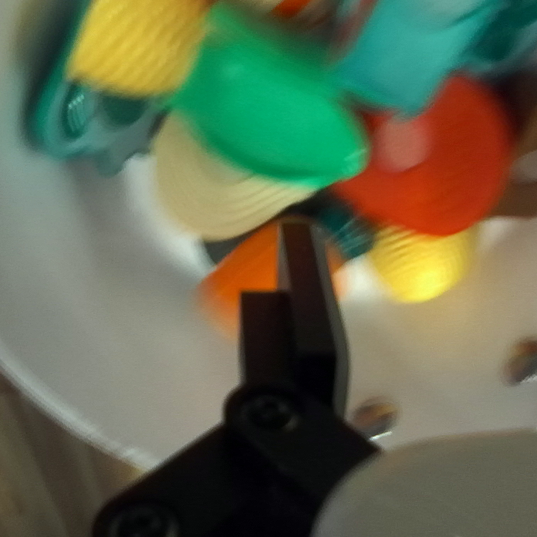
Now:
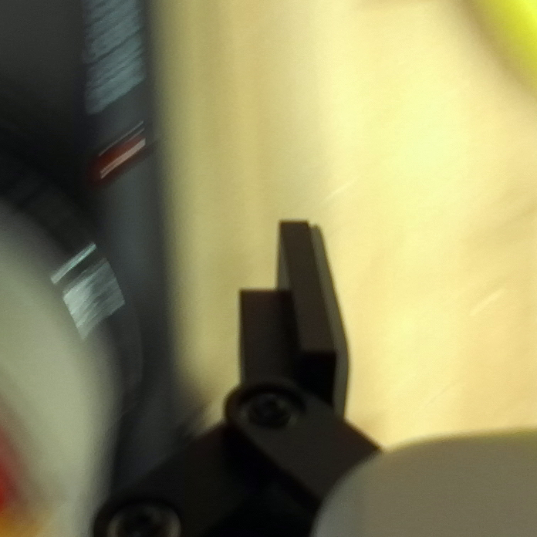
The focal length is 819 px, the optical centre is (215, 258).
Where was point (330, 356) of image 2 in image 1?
on the gripper
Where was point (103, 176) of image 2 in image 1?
out of view
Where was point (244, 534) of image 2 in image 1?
on the gripper
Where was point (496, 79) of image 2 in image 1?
out of view
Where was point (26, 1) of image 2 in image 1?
out of view
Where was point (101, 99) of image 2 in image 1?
out of view
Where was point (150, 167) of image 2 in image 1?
out of view
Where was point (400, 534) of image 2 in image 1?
on the gripper
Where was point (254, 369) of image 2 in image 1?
on the gripper
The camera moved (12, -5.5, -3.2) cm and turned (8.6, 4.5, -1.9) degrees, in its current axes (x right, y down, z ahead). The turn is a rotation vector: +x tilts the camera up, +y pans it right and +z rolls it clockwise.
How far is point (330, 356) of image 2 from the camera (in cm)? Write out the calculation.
Match in image 1: it moves with the camera, so can't triangulate
Depth: about 10.8 cm
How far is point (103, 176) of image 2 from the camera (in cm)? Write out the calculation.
Match in image 1: out of view, so can't triangulate
Depth: about 28.0 cm
